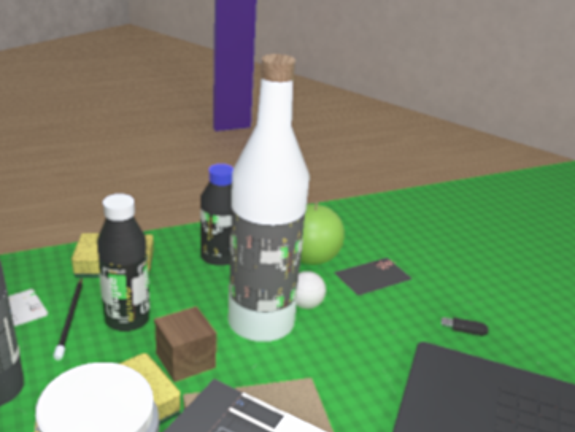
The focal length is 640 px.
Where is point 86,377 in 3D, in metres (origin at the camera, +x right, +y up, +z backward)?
(-0.145, -0.116, -0.454)

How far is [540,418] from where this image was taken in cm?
62.1

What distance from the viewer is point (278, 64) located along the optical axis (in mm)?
571

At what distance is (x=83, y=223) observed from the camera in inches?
85.62

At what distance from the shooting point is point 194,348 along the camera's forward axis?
2.069 feet

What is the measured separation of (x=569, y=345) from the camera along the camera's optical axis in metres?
0.74

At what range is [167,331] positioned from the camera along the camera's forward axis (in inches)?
24.94

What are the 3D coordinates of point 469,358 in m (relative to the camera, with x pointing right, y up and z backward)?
(0.192, -0.151, -0.688)

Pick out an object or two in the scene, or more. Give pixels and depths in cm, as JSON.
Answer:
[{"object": "ball", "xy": [310, 289], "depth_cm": 73.3}, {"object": "bottle", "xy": [267, 213], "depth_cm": 62.1}]

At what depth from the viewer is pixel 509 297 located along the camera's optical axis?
80.9 centimetres

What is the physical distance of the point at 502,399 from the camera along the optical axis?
63.8cm
